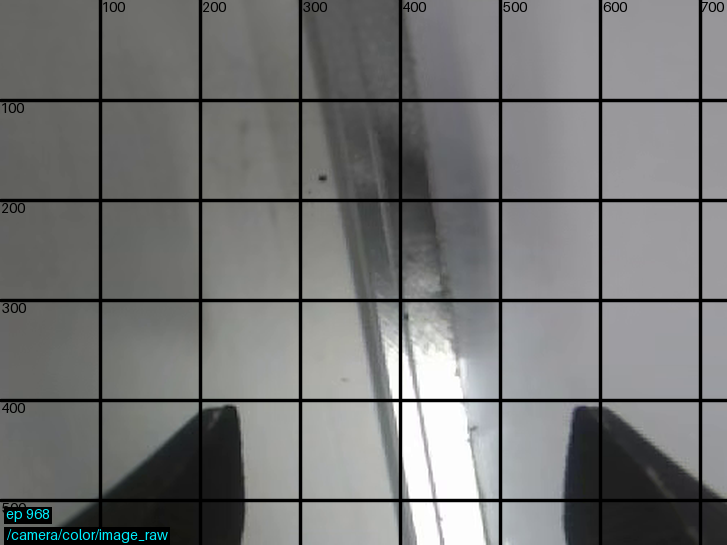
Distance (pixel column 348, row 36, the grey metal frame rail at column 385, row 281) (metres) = 0.055
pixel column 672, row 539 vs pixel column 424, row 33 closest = pixel column 672, row 539
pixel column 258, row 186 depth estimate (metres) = 0.159
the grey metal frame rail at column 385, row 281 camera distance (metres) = 0.166
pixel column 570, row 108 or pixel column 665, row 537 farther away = pixel column 570, row 108
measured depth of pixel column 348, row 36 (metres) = 0.152
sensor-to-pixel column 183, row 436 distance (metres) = 0.105
